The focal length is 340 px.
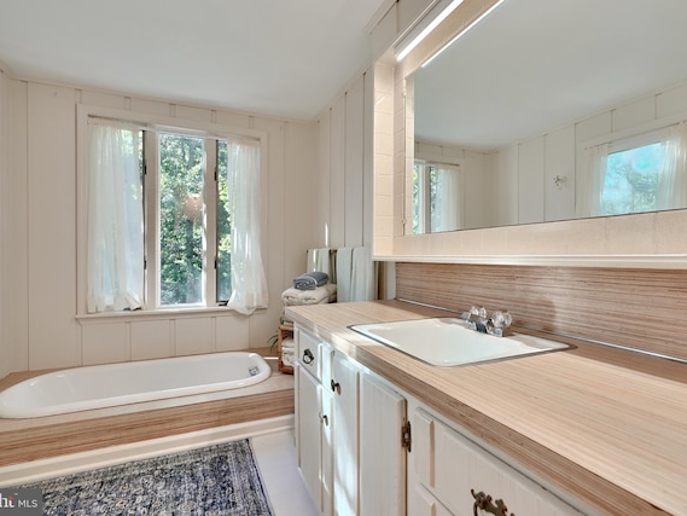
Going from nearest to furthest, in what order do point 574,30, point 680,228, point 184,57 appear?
point 680,228 → point 574,30 → point 184,57

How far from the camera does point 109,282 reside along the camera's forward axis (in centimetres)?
257

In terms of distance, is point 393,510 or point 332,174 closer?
point 393,510

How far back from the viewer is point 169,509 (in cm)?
149

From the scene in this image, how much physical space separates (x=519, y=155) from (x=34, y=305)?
322 centimetres

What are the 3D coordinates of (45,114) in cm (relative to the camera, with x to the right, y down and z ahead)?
(-217, -104, 246)

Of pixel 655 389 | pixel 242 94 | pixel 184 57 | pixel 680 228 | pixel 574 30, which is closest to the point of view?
pixel 655 389

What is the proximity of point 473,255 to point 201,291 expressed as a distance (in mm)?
2427

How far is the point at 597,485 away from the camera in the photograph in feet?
1.23

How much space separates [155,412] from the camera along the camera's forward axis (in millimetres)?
1902

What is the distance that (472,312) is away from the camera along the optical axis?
1.15 meters

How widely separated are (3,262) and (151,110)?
4.93ft

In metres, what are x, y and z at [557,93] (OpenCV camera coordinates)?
(0.65, -0.50, 1.02)

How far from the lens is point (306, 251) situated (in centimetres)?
326

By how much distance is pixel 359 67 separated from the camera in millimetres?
2247

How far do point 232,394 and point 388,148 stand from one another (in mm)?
1733

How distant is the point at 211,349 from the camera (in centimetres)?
292

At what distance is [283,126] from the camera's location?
314 cm

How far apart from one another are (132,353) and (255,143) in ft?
6.62

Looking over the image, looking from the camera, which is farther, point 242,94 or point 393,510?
point 242,94

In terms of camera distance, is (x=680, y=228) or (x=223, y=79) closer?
(x=680, y=228)

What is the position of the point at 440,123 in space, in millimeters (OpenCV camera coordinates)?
(431, -597, 1494)

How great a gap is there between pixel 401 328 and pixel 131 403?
1.73 metres
